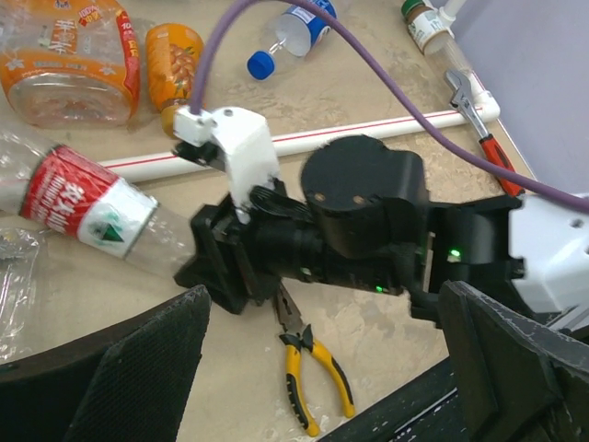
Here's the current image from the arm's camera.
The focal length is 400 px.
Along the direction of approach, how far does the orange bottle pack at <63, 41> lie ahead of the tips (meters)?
0.299m ahead.
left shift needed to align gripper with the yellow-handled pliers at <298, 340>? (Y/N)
Y
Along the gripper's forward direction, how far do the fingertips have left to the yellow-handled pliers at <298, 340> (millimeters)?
94mm or so.
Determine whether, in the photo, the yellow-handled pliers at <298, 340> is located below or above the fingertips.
In the photo, the yellow-handled pliers at <298, 340> is below the fingertips.
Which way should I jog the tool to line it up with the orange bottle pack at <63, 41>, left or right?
Easy: left.
